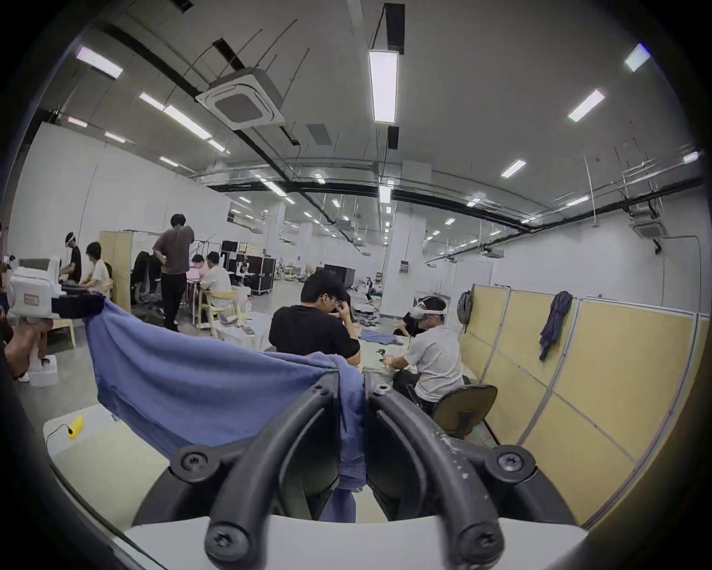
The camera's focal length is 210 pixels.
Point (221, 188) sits 6.2m from the camera.
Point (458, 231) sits 7.4m from the camera.
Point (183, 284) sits 2.1m from the camera.
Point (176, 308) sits 2.1m from the camera.
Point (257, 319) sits 1.7m from the camera.
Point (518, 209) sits 5.9m from the camera.
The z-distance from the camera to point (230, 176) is 6.4m.
